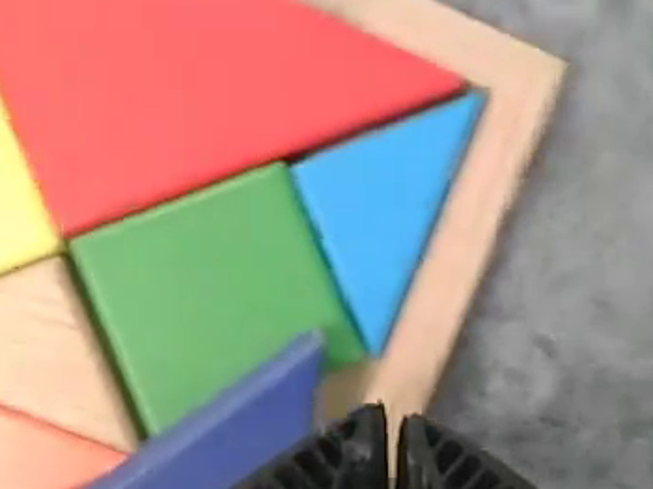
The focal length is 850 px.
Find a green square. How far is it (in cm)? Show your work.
Pixel: (211, 290)
Opposite edges: (107, 339), (321, 258)
Apparent size = √((321 - 107)² + (339 - 258)²) = 229 px
True size ≈ 3.6 cm
Distance = focal length × true size / apparent size = 850 × 3.6 / 229 = 13.4 cm
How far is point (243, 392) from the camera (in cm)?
12.9
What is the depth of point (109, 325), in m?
0.13
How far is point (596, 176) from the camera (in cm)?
15.6
